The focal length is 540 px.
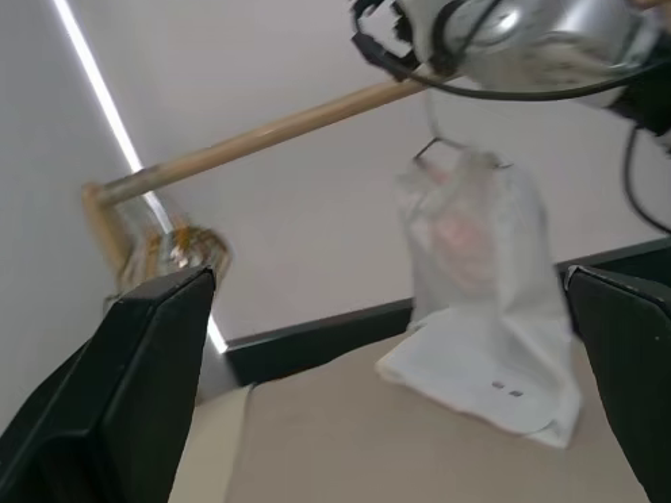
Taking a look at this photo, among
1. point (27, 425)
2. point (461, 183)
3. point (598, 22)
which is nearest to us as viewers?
point (27, 425)

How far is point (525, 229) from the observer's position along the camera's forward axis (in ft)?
1.764

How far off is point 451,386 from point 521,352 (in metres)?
0.085

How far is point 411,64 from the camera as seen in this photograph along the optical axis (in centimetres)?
40.2

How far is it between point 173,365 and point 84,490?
0.020m

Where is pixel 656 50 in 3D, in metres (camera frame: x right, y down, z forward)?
(0.186, -0.116, 0.305)

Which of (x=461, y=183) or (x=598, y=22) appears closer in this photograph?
(x=598, y=22)

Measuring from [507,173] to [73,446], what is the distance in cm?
52.3

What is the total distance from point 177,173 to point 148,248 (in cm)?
10.4

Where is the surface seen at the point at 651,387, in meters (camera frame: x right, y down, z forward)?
(0.048, 0.021, 0.079)

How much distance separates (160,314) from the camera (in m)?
0.078

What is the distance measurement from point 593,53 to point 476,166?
270 millimetres

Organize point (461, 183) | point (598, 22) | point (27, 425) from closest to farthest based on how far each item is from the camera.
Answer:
point (27, 425) → point (598, 22) → point (461, 183)

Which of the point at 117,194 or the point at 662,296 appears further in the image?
the point at 117,194

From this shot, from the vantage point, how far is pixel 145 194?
0.696 m

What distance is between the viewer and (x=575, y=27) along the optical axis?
30.0cm

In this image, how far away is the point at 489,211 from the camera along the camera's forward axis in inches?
22.82

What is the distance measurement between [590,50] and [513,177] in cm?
23.5

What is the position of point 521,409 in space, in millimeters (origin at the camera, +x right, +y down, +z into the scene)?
(173, 147, 492)

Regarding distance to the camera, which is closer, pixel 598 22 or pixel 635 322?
pixel 635 322

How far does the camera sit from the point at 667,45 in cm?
30.7

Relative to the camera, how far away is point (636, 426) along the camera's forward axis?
0.082 meters

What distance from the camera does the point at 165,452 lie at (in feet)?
0.252
